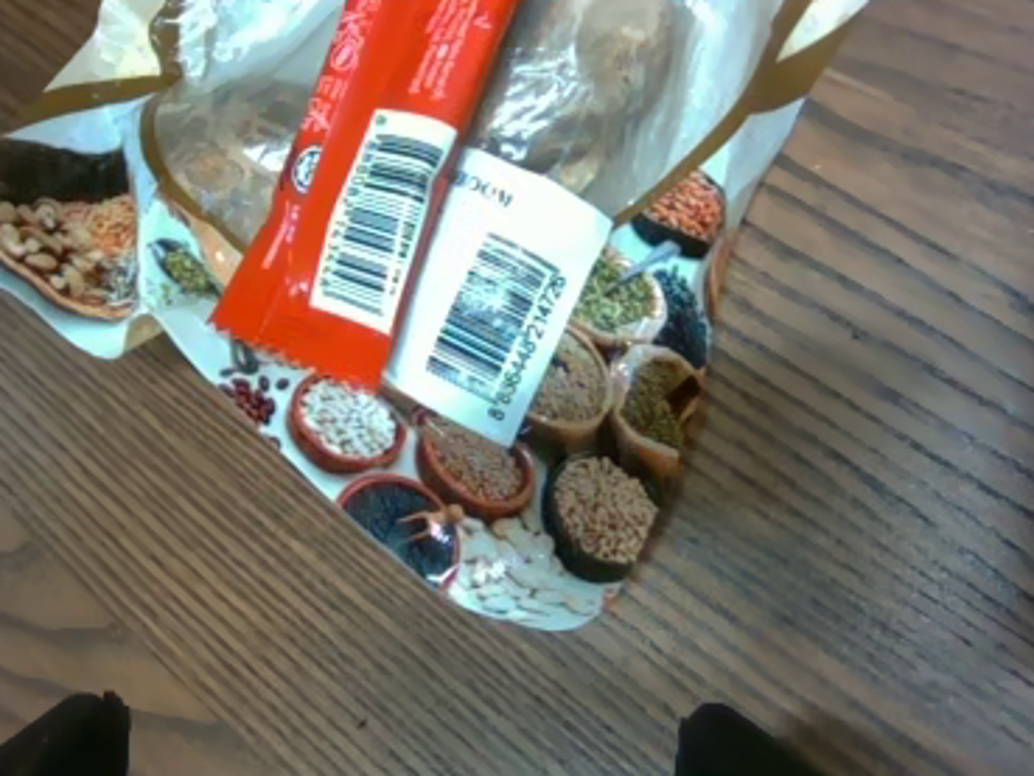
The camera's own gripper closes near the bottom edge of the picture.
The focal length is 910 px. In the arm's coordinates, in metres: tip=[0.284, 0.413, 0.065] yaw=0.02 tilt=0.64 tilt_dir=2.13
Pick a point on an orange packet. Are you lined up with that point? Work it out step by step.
Orange packet: at (318, 289)
Going straight down, the gripper lands at: (553, 653)
Error right in the image ≈ -0.029 m
Error up in the image ≈ 0.060 m
Image right, in the arm's axes = (cos(yaw), sin(yaw)) = (cos(0.02), sin(0.02)) = (1.000, 0.020)
Image up, in the arm's axes = (-sin(yaw), cos(yaw)) = (-0.020, 1.000)
Move = error right · image right + error up · image up = -0.029 · (1.000, 0.020) + 0.060 · (-0.020, 1.000) = (-0.030, 0.059) m
New position = tip + move = (0.284, 0.413) + (-0.030, 0.059) = (0.254, 0.472) m
Length of the move = √((-0.030)² + 0.059²) = 0.066 m
Lined up (within 0.02 m)? 0.066 ≥ 0.02, so no
